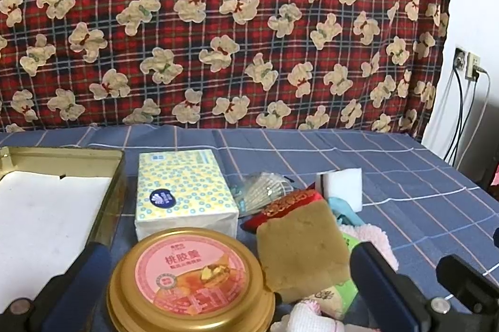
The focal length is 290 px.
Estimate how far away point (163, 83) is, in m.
0.517
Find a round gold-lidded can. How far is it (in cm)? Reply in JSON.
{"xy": [191, 293], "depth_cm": 16.8}
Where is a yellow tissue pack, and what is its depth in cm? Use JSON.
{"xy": [181, 191], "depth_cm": 26.8}
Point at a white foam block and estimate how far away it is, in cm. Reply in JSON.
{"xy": [342, 187], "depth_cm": 31.8}
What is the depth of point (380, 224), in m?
0.334
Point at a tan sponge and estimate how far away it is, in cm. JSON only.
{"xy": [302, 248], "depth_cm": 19.7}
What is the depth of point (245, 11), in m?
0.483
